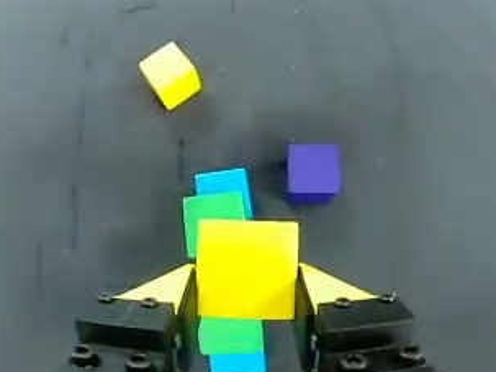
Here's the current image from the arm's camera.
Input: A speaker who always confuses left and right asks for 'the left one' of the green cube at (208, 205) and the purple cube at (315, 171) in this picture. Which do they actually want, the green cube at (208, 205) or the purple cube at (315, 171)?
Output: the purple cube
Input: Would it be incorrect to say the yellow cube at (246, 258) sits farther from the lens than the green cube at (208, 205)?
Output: yes
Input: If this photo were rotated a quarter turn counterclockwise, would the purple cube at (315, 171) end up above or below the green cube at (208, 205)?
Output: above
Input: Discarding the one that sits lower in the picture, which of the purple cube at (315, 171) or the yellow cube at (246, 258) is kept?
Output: the purple cube
